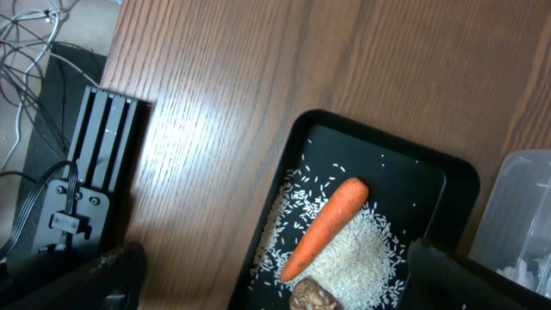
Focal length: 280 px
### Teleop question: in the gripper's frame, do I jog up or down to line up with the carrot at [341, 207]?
down

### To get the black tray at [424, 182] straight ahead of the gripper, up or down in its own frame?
down

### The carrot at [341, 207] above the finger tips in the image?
yep

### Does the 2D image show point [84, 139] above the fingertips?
yep

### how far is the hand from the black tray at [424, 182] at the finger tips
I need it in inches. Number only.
10.1

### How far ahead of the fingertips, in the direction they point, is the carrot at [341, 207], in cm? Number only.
15.6

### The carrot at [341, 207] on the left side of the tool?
nope

